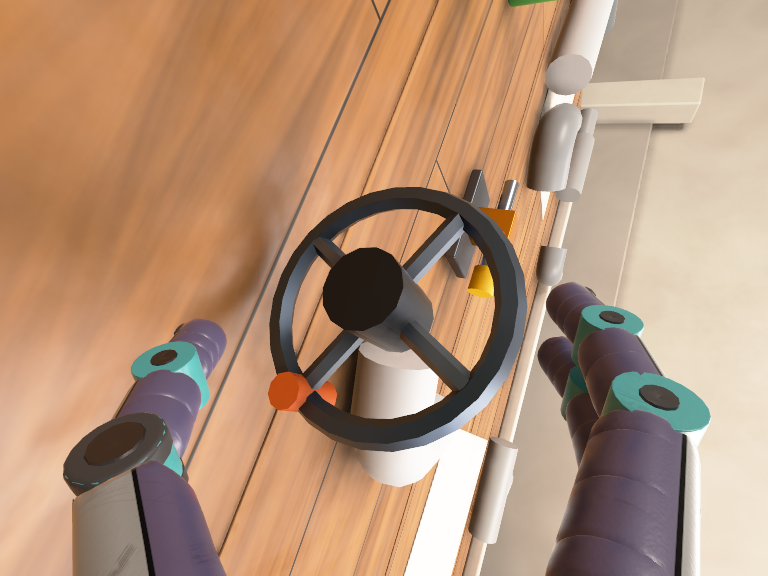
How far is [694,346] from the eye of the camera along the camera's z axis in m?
1.465

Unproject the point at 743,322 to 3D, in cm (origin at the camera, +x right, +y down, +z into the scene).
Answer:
(140.9, 13.5, 143.2)

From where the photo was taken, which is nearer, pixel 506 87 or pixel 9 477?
pixel 9 477

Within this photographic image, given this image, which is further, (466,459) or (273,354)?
(466,459)

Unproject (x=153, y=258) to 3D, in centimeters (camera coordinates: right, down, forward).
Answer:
(-9.0, -1.1, 14.2)

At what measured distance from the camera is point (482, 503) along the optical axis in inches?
42.73

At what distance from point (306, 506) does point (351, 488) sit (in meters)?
0.072

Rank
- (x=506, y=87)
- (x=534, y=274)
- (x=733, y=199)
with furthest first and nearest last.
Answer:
1. (x=733, y=199)
2. (x=534, y=274)
3. (x=506, y=87)

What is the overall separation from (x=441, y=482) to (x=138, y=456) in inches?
26.69

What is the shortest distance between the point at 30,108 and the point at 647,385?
0.169 metres

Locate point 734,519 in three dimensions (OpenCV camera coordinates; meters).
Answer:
(1.209, 0.798, 1.260)

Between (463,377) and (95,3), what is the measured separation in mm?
170

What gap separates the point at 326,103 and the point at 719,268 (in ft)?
6.374

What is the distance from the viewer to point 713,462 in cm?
132.9

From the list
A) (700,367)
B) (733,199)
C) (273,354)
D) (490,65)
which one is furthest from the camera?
(733,199)

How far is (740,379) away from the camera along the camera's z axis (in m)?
1.378

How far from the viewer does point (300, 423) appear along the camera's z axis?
9.79 inches

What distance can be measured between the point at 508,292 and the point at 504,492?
1157mm

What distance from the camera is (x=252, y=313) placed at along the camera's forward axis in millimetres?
191

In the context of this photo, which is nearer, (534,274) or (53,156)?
(53,156)

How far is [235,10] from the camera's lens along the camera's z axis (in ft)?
0.493

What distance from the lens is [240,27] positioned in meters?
0.154

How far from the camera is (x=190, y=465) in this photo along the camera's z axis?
17.7cm
